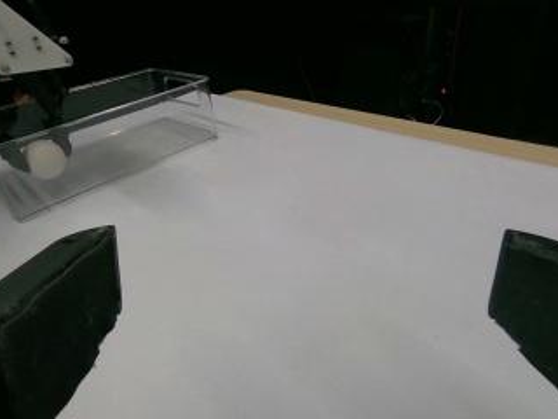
For this image, determine the depth of the ball at pixel (46, 159). (Unit: centimeters) Roughly is fine.
37

How far away from the viewer does the box at pixel (133, 123) sit (centimeters)? Roughly is fine.
42

Camera-to-point (60, 166) range (centimeters)? Roughly is fine.
38

Would point (438, 61) be more than 78 cm from the camera in this shot? Reply YES or NO.
YES

Is point (431, 315) in excess of 40 cm from the lens? Reply YES or NO.
NO

Compare the depth of point (288, 119) and point (400, 264); which is closer to the camera?
point (400, 264)

i need the depth for point (255, 332)
(Unit: centimeters) Roughly is fine.
23

